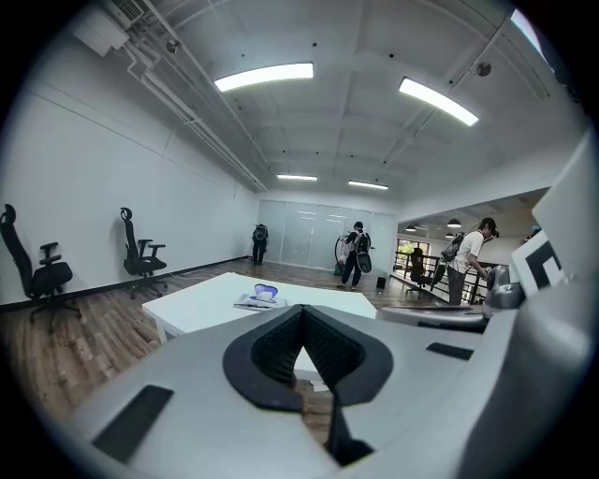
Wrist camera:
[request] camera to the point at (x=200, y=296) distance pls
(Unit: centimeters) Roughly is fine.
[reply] 49 cm
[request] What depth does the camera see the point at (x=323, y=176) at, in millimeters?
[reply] 4920 mm
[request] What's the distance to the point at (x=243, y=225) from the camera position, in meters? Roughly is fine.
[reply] 4.53 m
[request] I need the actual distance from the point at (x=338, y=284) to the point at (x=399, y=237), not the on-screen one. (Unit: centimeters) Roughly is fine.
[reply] 337 cm
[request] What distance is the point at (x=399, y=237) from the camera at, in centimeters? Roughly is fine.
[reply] 466 cm
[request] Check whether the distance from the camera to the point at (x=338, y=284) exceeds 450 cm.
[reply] Nope
